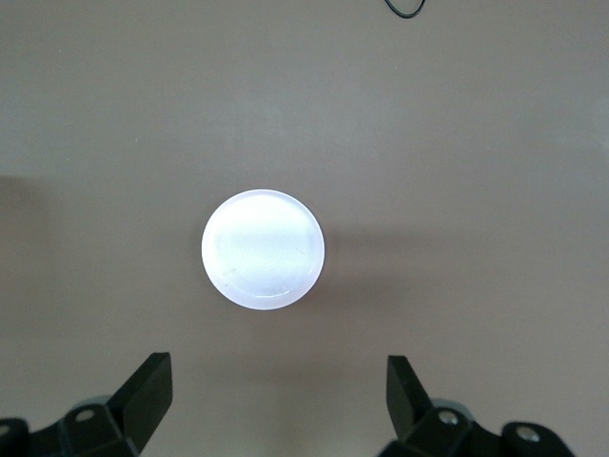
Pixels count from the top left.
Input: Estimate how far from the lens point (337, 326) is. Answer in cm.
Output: ~59.3 cm
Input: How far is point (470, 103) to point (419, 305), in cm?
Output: ~31.8 cm
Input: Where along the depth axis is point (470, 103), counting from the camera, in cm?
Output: ~54.4 cm
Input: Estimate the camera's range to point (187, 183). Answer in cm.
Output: ~56.0 cm
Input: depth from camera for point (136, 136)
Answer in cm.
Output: ~54.9 cm
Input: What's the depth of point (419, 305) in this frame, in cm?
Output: ~58.8 cm
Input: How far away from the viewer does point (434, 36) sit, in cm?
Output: ~53.0 cm
